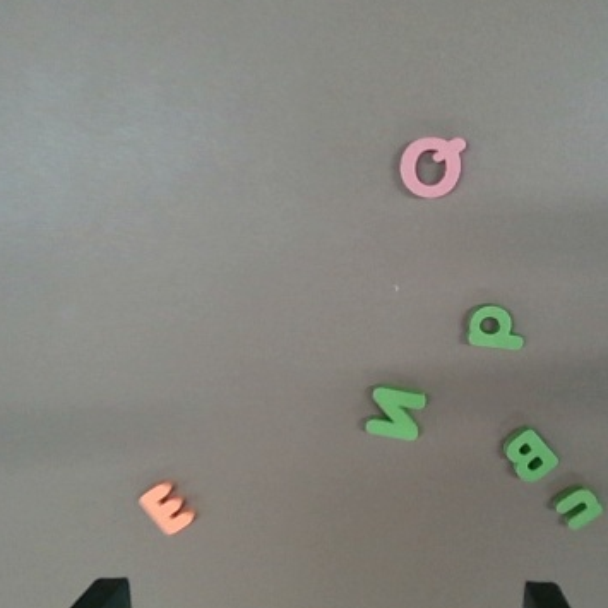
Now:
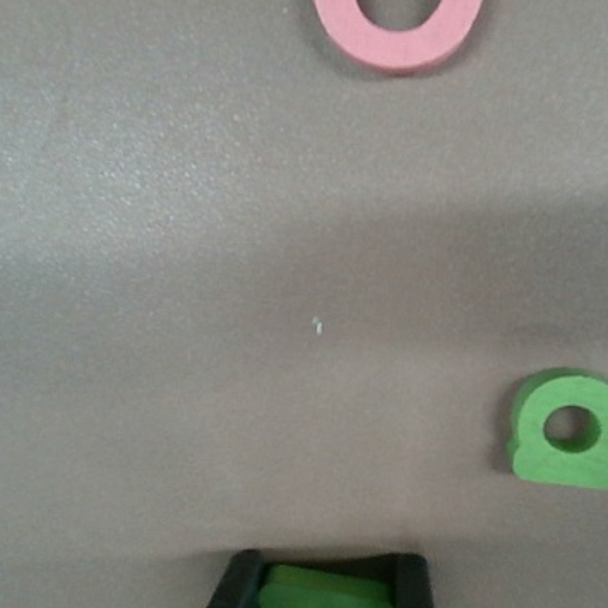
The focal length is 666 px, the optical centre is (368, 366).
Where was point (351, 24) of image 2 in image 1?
[414, 183]
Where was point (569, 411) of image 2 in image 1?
[489, 319]
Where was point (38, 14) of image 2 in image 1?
[296, 173]
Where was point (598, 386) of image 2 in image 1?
[499, 309]
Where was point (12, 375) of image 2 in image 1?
[276, 307]
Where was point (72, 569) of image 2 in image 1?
[293, 386]
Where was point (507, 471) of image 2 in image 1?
[466, 343]
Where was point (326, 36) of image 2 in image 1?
[405, 187]
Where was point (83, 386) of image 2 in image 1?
[303, 311]
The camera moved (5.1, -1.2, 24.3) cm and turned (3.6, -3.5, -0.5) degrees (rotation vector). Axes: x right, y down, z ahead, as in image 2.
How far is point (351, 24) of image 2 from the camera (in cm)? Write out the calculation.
Match in image 1: (414, 183)
Lens distortion: small
Corrected for the turn = (414, 183) rotated by (-3.6, 3.5, 0.5) degrees = (456, 227)
Parallax in y = 227 - 24 = 203 px
Pixels from centre = 227 - 366 = -139 px
Depth = (focal length * move down - pixels from centre * move ahead) / parallax = (666 * (-1.2) - (-139) * 24.3) / 203 = (-799.2 - (-3377.7)) / 203 = 2578.5 / 203 = 12.7 cm
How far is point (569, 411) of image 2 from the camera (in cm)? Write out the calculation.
Match in image 1: (489, 319)
Lens distortion: small
Corrected for the turn = (489, 319) rotated by (-3.6, 3.5, 0.5) degrees = (531, 362)
Parallax in y = 362 - 411 = -49 px
Pixels from centre = 362 - 366 = -4 px
Depth = (focal length * move down - pixels from centre * move ahead) / parallax = (666 * (-1.2) - (-4) * 24.3) / (-49) = (-799.2 - (-97.2)) / (-49) = -702 / (-49) = 14.3 cm
